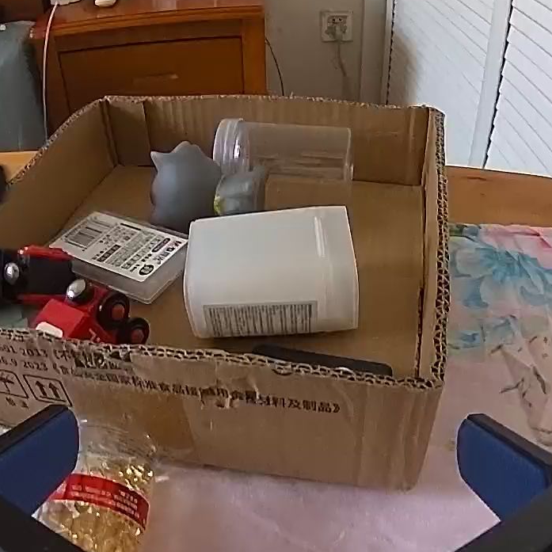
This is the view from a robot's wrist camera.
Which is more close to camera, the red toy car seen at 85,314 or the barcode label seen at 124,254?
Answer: It looks like the red toy car is nearer.
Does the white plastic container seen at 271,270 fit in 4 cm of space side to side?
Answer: no
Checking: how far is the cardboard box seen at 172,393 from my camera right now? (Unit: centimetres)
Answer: Somewhere near 22.3 cm.
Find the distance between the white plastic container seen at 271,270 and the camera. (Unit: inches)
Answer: I'd estimate 11.0 in.
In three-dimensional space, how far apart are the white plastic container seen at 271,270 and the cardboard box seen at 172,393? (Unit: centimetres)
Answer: Estimated: 8.3 cm.
